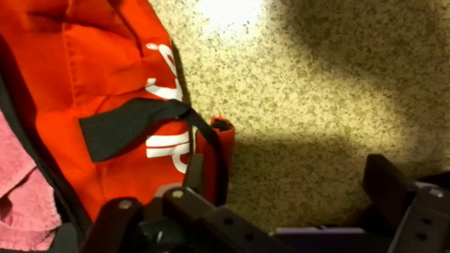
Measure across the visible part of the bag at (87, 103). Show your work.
Physical size: about 12.9 cm
Edges: (22, 144), (171, 51)
Apparent size = sqrt((171 - 22)^2 + (144 - 51)^2) = 176 px
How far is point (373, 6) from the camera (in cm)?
28.6
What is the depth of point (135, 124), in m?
0.219
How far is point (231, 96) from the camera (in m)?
0.311
